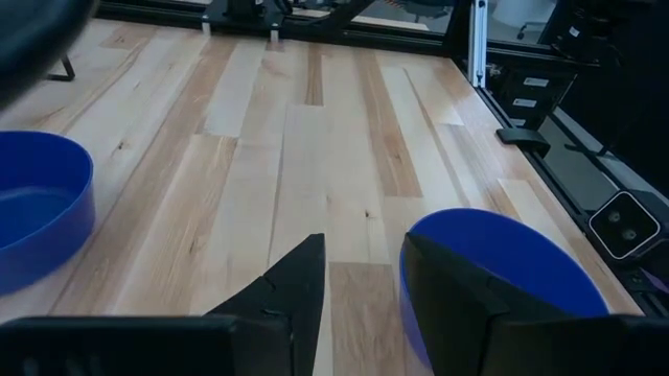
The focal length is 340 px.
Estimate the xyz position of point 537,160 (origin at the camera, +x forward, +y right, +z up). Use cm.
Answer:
(39.0, 23.3, 3.6)

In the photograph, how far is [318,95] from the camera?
440 millimetres

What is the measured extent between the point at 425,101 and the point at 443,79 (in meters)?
0.095

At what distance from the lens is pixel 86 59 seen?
434mm

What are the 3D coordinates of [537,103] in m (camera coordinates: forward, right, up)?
(0.661, 0.395, 0.173)

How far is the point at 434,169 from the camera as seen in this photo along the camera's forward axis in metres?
0.351

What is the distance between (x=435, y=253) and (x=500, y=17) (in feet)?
13.638

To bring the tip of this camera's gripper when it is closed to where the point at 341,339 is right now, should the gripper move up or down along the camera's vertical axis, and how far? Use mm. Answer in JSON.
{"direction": "down", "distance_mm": 73}

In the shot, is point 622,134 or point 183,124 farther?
point 622,134

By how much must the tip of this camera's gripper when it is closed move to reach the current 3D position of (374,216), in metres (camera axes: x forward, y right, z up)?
(0.182, 0.022, -0.003)

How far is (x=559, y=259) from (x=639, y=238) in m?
0.090

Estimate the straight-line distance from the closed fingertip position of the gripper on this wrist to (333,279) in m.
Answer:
0.139

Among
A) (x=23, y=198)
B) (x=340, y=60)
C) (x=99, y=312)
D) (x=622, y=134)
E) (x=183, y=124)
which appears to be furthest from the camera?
(x=622, y=134)

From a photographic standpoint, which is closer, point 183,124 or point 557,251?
point 557,251

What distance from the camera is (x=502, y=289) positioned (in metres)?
0.068

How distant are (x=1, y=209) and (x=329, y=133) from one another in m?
0.282

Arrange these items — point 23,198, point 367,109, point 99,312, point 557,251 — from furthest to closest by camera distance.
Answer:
point 367,109, point 23,198, point 557,251, point 99,312

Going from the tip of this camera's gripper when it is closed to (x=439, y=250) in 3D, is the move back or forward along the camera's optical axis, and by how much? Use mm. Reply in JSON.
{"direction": "back", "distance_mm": 19}

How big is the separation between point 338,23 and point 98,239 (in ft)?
1.597

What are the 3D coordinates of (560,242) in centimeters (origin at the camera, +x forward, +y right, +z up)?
(29.4, 19.6, -4.5)

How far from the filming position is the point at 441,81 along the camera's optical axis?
523mm

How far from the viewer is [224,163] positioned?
0.317 m

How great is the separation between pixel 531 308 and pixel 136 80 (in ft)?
1.547

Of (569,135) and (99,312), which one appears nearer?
(99,312)

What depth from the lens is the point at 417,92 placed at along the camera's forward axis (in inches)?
19.03

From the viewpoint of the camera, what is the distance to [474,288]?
6.8cm

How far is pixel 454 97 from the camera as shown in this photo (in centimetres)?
48.6
